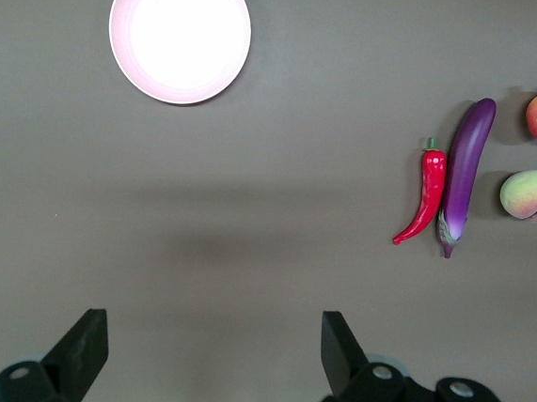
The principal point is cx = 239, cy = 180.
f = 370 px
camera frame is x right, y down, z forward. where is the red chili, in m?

(0.290, -0.033, 0.539)

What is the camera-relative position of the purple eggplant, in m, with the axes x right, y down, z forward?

(0.340, -0.074, 0.523)

